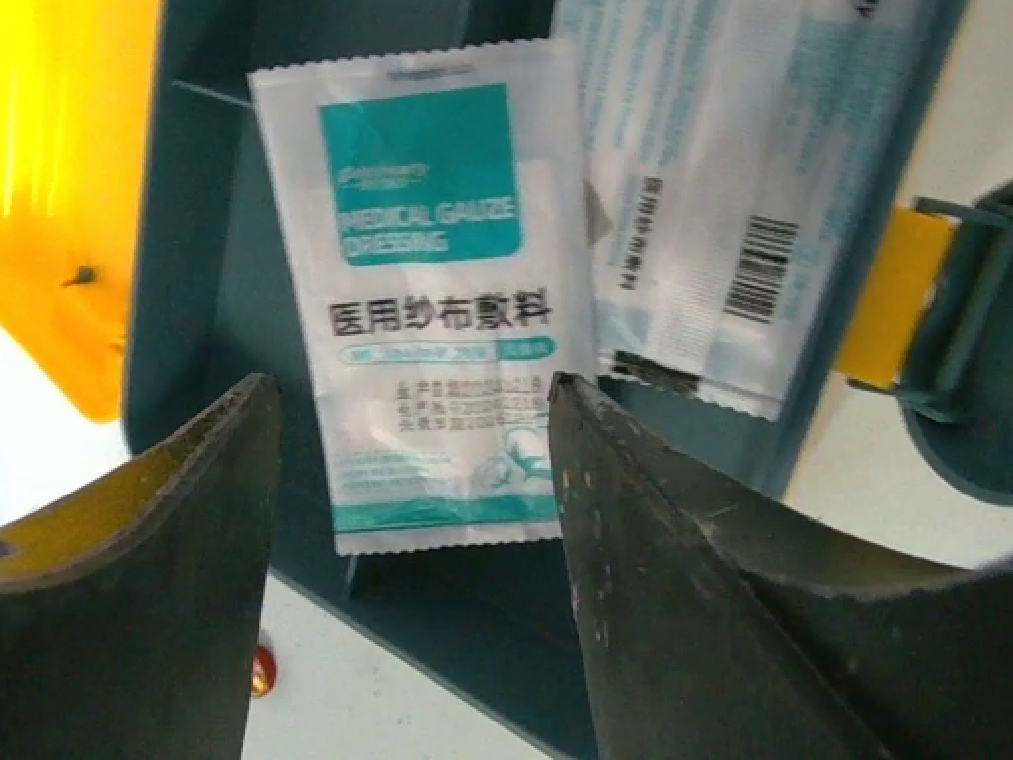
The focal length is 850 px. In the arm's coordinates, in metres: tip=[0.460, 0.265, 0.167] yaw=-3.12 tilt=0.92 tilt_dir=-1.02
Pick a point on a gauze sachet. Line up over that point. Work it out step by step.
Gauze sachet: pixel (425, 152)
Going straight down, the gripper lands at: (478, 365)
Offset right in the image: about -0.006 m
Offset up in the image: about 0.041 m
Image right, in the arm's axes = (cos(yaw), sin(yaw)) = (cos(-3.12), sin(-3.12)) = (-1.000, -0.022)
Image up, in the arm's axes = (-sin(yaw), cos(yaw)) = (0.022, -1.000)
Move = offset right * image right + offset up * image up = -0.006 * (-1.000, -0.022) + 0.041 * (0.022, -1.000) = (0.007, -0.041) m
New position = tip + move = (0.460, 0.265) + (0.007, -0.041) = (0.467, 0.224) m
Distance to move = sqrt(0.007^2 + (-0.041)^2) = 0.042 m
Lined up before the move (within 0.02 m)? 0.042 >= 0.02, so no
